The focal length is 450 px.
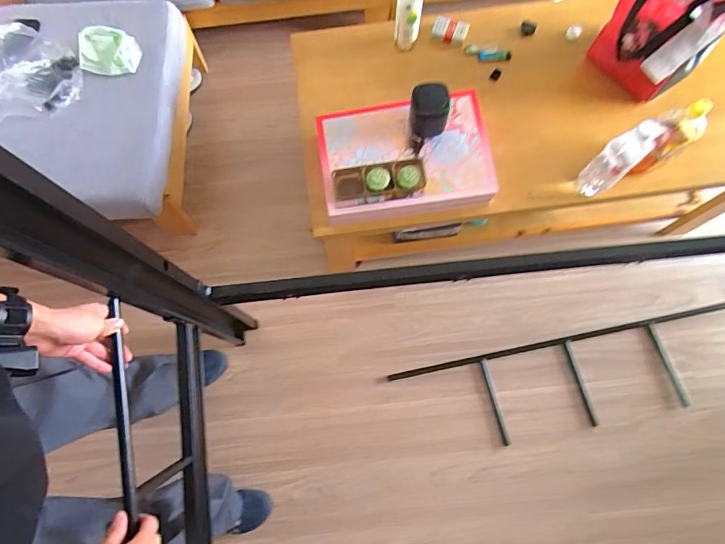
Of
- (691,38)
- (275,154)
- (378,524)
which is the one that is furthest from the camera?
(275,154)

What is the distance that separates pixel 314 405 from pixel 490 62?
3.543 ft

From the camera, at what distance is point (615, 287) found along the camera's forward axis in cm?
147.9

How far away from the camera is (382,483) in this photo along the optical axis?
1306 millimetres

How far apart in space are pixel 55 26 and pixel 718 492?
246.8cm

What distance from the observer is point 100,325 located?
1.968ft

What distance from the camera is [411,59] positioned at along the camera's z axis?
120.1 centimetres

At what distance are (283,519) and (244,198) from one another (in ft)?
3.338

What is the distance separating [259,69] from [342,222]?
3.560 feet

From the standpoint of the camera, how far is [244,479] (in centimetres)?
130.4

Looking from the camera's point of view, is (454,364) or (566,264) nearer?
(566,264)

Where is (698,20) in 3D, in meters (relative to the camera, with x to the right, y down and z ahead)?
(0.698, -0.524, 0.961)

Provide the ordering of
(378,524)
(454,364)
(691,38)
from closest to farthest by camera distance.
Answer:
1. (691,38)
2. (378,524)
3. (454,364)

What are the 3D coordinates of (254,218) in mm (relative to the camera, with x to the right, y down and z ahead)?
(-384, -190, 1565)

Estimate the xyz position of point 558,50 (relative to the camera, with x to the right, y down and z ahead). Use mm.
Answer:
(513, -582, 1195)

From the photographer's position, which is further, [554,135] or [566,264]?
[554,135]

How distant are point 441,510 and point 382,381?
1.256 ft

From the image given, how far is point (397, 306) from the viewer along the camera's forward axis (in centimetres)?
145.0

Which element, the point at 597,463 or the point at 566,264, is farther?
the point at 597,463

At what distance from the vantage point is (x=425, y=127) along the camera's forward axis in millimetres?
946

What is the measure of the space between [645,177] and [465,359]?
68.0 cm

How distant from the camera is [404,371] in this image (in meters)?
1.383

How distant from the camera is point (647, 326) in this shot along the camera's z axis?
1.438 metres
